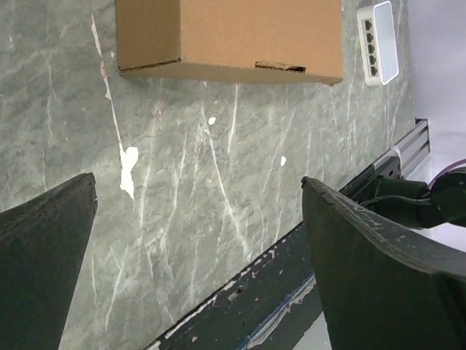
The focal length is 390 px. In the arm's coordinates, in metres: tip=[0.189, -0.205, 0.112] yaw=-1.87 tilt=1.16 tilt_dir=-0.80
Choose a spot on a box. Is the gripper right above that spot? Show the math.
Box: pixel (228, 11)
Where the gripper would land: (69, 173)
Offset right in the image ≈ 0.058 m
Offset up in the image ≈ 0.094 m
Image right, in the arm's axes = (cos(yaw), sin(yaw)) = (cos(-1.87), sin(-1.87)) = (-0.295, -0.956)
Image up, in the arm's axes = (-sin(yaw), cos(yaw)) = (0.956, -0.295)
Move = offset right × image right + offset up × image up = 0.058 × (-0.295, -0.956) + 0.094 × (0.956, -0.295) = (0.073, -0.083) m
Target = tip + move = (0.189, -0.205) + (0.073, -0.083) = (0.262, -0.288) m
Length of the move = √(0.073² + (-0.083)²) = 0.111 m
Lined up (within 0.02 m)? 0.111 ≥ 0.02, so no
